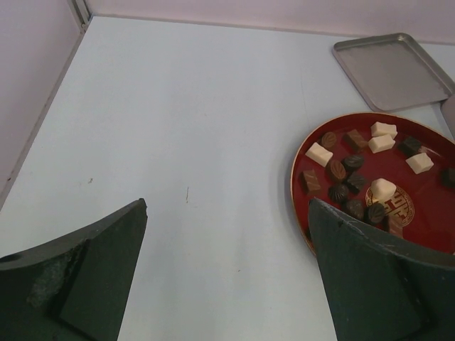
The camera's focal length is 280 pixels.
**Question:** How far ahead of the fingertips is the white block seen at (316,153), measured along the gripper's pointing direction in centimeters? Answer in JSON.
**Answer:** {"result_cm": 20.6}

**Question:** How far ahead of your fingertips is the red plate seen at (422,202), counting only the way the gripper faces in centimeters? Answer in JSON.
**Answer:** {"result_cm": 14.0}

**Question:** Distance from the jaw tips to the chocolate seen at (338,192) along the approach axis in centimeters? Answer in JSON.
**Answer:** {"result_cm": 14.3}

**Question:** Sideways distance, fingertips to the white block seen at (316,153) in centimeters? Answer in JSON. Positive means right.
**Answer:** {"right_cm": 13.3}

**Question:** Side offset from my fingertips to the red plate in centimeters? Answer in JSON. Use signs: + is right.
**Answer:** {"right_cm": 28.4}

